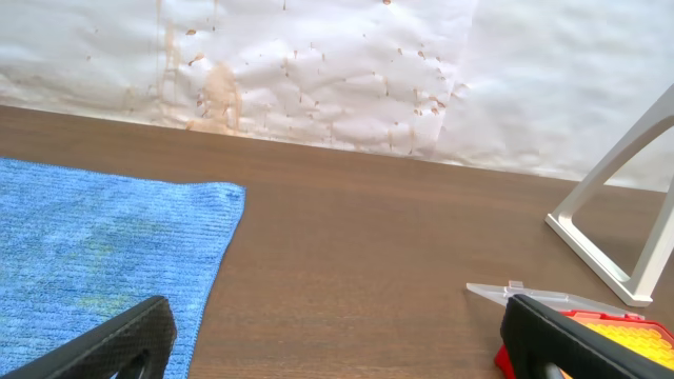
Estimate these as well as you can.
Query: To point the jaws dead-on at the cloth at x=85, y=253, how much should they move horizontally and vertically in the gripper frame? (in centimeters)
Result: It's 24.1 centimeters to the left and 12.0 centimeters down in the gripper's frame.
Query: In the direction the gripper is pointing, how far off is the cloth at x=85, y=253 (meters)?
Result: About 0.172 meters, forward only.
